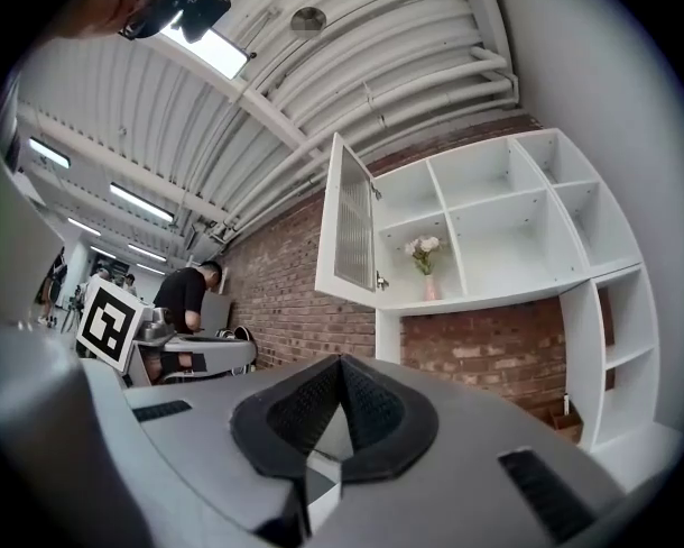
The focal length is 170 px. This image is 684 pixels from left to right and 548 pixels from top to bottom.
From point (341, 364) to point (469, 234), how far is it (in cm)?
80.4

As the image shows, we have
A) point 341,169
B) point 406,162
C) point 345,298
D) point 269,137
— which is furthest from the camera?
point 269,137

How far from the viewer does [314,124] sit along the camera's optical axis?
1.298 m

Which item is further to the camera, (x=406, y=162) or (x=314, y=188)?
(x=314, y=188)

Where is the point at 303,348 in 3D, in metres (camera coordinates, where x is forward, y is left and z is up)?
(1.124, 0.271, -0.527)

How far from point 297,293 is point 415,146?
5.045ft

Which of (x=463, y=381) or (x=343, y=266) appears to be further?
(x=463, y=381)

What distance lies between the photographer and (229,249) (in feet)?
9.917

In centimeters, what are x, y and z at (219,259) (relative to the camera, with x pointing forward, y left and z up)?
(333.6, 279.0, 30.9)

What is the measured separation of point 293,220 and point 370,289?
152.4 cm

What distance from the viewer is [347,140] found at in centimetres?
112.9

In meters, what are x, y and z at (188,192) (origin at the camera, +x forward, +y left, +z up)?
(1.980, 2.452, 1.295)

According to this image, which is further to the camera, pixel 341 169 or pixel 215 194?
pixel 215 194

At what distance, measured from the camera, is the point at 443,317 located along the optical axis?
2.287 feet

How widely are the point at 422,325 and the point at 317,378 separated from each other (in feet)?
2.596

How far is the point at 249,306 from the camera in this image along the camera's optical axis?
70.01 inches

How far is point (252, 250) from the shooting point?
7.195ft

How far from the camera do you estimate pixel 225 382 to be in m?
0.062

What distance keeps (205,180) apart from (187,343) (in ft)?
9.408

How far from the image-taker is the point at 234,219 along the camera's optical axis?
7.385 ft

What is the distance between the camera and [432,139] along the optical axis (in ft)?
3.376

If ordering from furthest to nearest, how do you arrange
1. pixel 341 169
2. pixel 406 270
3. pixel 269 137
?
pixel 269 137 → pixel 406 270 → pixel 341 169

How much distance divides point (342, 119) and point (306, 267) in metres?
1.173
